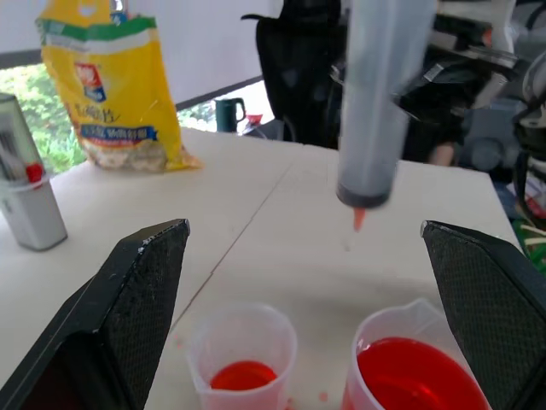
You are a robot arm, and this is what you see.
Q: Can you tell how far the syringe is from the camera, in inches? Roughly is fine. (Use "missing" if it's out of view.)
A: 7 inches
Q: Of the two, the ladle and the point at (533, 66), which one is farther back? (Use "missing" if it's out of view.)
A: missing
